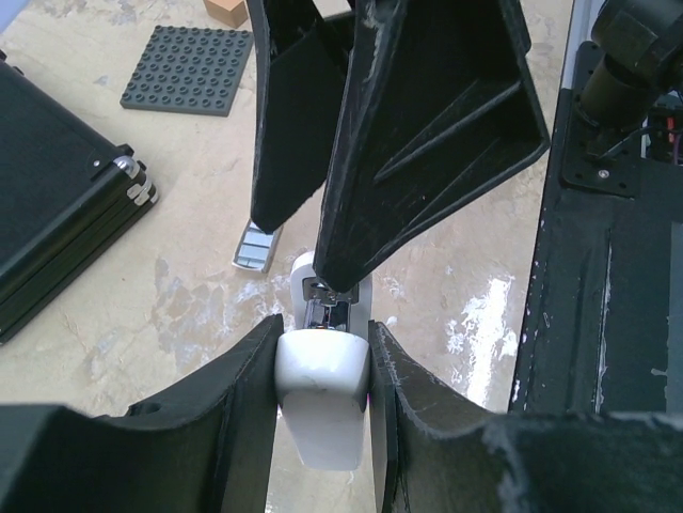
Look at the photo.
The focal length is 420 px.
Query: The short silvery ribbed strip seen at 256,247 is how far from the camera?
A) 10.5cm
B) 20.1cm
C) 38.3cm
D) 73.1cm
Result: C) 38.3cm
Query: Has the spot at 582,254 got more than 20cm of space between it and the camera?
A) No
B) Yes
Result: B) Yes
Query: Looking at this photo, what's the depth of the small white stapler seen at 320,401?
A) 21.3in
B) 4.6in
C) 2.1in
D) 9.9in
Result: B) 4.6in
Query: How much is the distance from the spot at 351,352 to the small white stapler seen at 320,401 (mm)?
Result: 17mm
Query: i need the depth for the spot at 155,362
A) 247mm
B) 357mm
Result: B) 357mm
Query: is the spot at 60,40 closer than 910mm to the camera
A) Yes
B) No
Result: A) Yes
